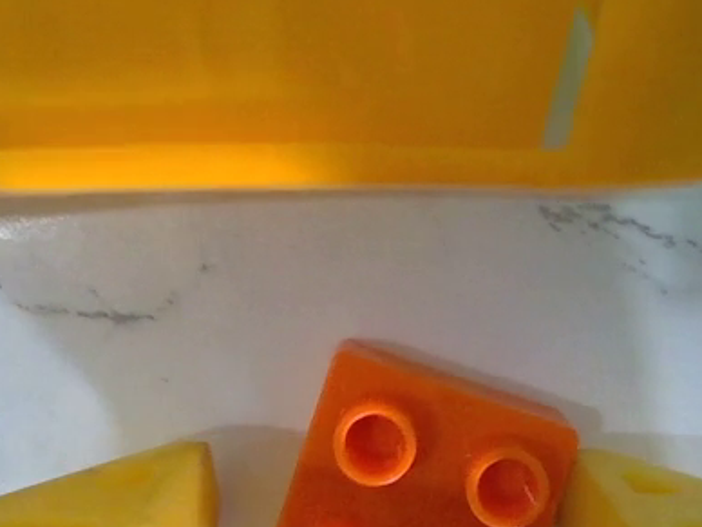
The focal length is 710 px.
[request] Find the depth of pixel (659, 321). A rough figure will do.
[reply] 94 mm.
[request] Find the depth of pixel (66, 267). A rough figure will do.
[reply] 99 mm.
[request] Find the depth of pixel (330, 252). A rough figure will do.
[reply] 96 mm.
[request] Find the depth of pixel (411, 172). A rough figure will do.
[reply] 63 mm.
